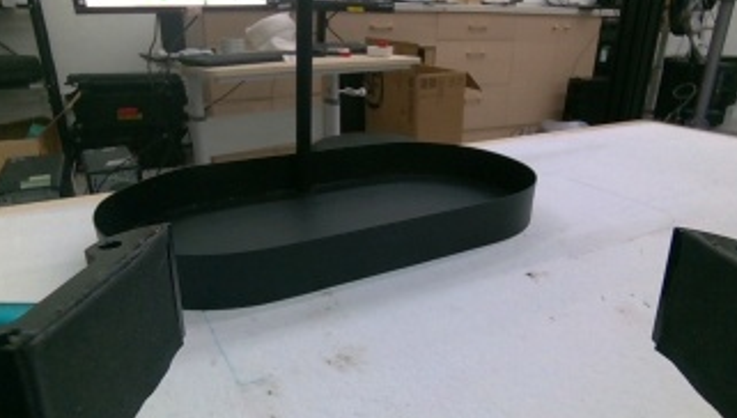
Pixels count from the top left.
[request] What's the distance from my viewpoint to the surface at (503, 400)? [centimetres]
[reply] It's about 18.8 cm away.
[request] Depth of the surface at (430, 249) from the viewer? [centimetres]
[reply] 29.2 cm from the camera.
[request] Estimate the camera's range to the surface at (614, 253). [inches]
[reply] Maybe 12.2 in.
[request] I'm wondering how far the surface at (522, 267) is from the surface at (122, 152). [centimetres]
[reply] Approximately 172.3 cm.
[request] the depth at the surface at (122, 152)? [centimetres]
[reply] I'd say 171.5 cm.
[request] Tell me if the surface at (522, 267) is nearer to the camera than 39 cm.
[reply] yes
